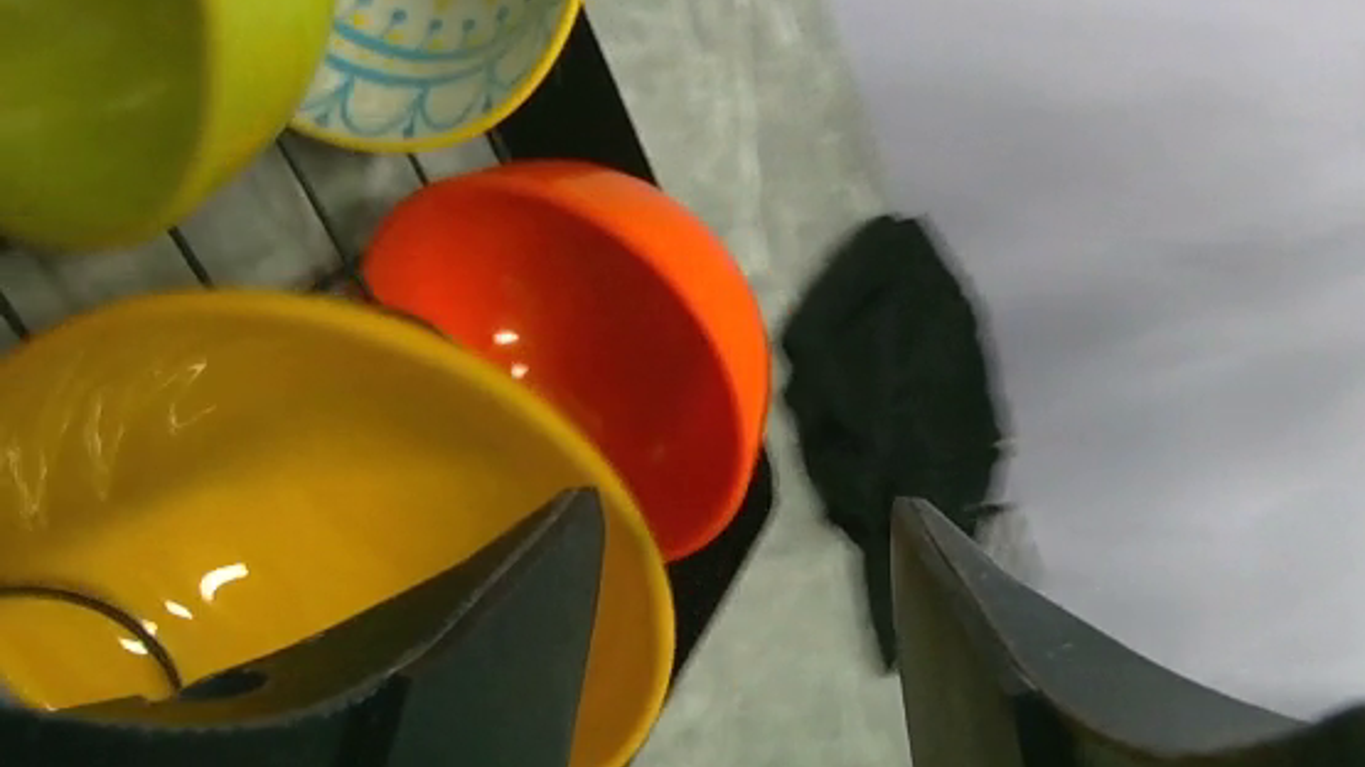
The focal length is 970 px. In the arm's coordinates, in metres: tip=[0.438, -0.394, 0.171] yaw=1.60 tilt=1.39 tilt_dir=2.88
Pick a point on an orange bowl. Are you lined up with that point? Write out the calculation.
Orange bowl: pixel (222, 542)
Going straight down, the gripper lands at: (355, 563)
Offset right in the image ≈ -0.019 m
Offset up in the image ≈ 0.003 m
Image right, in the arm's axes = (cos(yaw), sin(yaw)) = (cos(1.60), sin(1.60)) = (-0.029, 1.000)
Image up, in the arm's axes = (-sin(yaw), cos(yaw)) = (-1.000, -0.029)
Move = offset right * image right + offset up * image up = -0.019 * (-0.029, 1.000) + 0.003 * (-1.000, -0.029) = (-0.002, -0.019) m
Goal = tip + move = (0.438, -0.394) + (-0.002, -0.019) = (0.436, -0.413) m
Distance to move = sqrt((-0.002)^2 + (-0.019)^2) = 0.019 m
Lined up (within 0.02 m)? 0.019 < 0.02, so yes
